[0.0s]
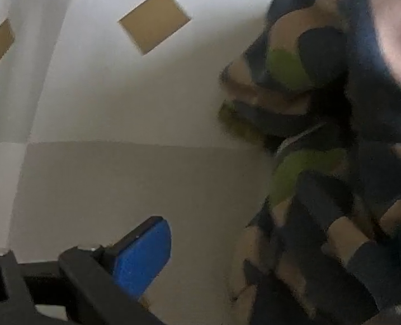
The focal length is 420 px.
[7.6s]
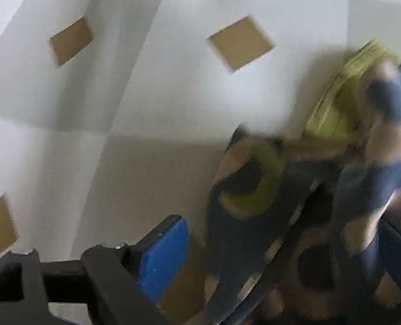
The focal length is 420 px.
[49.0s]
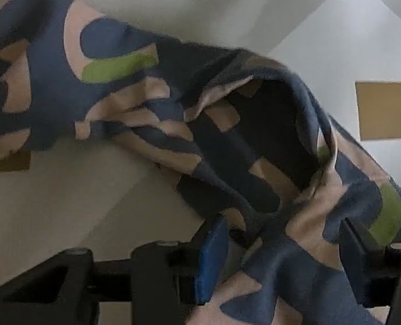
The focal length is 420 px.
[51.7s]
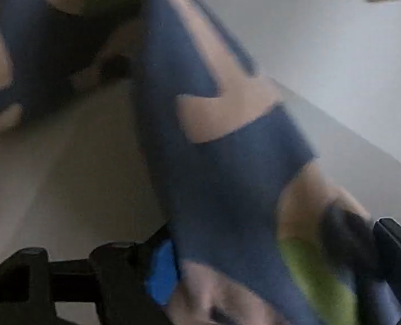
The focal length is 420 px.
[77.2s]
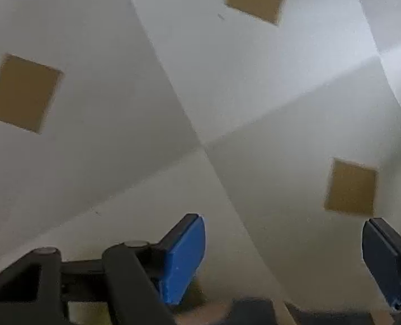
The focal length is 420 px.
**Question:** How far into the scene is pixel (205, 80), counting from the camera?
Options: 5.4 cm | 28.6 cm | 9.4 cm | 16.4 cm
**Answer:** 28.6 cm

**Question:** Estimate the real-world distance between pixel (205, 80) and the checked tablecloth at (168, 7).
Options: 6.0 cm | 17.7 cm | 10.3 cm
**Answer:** 6.0 cm

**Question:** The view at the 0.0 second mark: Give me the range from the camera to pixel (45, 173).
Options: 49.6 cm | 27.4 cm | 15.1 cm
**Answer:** 27.4 cm

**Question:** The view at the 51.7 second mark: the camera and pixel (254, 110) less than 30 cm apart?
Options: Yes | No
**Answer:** Yes

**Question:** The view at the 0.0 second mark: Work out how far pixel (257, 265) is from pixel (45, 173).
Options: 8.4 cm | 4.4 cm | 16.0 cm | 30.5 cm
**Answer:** 16.0 cm

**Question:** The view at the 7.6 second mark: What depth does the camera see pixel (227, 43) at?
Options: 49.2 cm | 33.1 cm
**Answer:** 33.1 cm

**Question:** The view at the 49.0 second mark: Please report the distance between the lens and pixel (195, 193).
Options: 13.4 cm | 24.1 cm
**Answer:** 24.1 cm

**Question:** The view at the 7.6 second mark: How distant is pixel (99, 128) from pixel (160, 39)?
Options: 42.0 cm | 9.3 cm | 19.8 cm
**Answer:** 9.3 cm

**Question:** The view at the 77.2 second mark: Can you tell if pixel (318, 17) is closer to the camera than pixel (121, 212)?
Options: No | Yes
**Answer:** No

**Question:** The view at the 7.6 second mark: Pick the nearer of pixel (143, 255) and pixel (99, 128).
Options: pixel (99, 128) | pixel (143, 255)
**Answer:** pixel (143, 255)

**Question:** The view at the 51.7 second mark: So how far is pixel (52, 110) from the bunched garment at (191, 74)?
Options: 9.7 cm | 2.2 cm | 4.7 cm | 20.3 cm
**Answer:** 9.7 cm

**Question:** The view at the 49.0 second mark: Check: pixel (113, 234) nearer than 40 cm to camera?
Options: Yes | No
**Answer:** Yes

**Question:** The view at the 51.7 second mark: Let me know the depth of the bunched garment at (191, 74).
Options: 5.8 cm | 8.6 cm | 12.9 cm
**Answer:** 12.9 cm

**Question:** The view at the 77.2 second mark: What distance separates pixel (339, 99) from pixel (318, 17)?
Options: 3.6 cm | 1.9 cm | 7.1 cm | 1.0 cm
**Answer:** 7.1 cm

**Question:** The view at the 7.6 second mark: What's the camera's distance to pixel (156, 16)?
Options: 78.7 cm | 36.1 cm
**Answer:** 36.1 cm

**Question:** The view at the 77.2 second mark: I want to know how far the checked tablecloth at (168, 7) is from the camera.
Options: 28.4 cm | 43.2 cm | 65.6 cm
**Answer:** 28.4 cm

